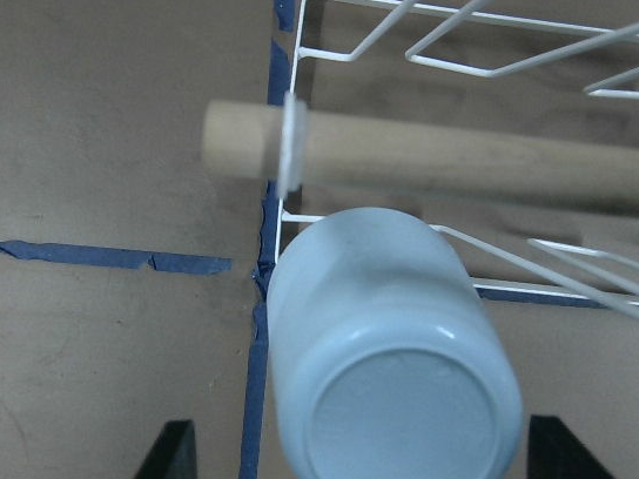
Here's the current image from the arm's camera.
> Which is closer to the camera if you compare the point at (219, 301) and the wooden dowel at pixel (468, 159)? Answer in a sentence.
Of the point at (219, 301) and the wooden dowel at pixel (468, 159), the lower depth value goes to the wooden dowel at pixel (468, 159).
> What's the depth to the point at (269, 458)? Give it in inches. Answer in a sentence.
The camera sees the point at (269, 458) at a depth of 11.9 in.
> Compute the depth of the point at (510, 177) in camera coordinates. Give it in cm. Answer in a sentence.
From the lens, the point at (510, 177) is about 9.8 cm away.
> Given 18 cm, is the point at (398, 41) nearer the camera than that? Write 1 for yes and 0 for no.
0
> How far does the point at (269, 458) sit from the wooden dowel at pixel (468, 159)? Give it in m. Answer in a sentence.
In the real scene, the wooden dowel at pixel (468, 159) and the point at (269, 458) are separated by 0.252 m, point to point.
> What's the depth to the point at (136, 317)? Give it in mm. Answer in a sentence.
The distance between the lens and the point at (136, 317) is 284 mm.
